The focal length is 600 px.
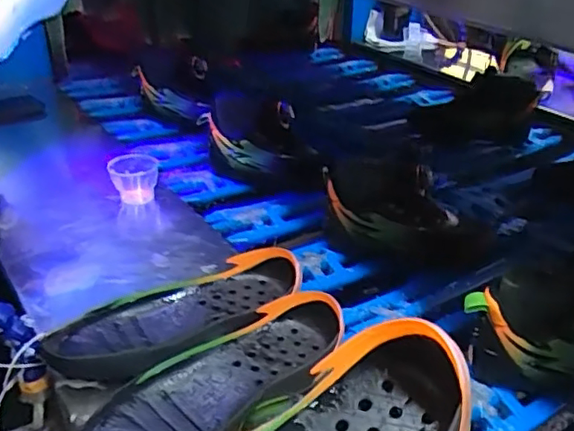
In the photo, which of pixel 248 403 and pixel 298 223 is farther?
pixel 298 223

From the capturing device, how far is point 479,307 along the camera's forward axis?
1.773 ft

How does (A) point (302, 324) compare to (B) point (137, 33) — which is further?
(B) point (137, 33)

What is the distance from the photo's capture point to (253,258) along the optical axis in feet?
2.054

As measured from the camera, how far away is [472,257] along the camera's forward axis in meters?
0.758

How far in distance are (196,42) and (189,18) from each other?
58mm

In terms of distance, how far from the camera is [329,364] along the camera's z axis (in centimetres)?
31.5

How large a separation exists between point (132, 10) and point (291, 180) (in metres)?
0.755

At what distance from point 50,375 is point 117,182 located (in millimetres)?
344

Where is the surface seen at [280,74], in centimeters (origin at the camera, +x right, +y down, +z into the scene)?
(-1.5, -36.4, 158.0)

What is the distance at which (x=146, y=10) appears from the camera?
4.815 feet

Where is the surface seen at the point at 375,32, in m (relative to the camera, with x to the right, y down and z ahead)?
(0.247, -0.505, 1.667)

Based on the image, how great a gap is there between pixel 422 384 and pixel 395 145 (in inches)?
36.35

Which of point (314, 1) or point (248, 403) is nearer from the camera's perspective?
point (248, 403)

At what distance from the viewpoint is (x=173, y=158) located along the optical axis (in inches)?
42.21

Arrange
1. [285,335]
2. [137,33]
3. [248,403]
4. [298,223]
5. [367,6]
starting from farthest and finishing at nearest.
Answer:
[367,6] → [137,33] → [298,223] → [285,335] → [248,403]

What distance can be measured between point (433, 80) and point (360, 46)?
0.987 feet

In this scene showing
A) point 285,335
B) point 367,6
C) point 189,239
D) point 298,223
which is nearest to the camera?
point 285,335

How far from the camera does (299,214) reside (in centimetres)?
87.8

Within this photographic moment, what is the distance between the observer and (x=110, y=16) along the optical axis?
4.781 feet

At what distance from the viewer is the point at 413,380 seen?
0.316 metres

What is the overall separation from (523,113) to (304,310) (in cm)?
78.8

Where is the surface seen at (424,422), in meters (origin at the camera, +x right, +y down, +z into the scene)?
(0.071, 0.108, 0.301)
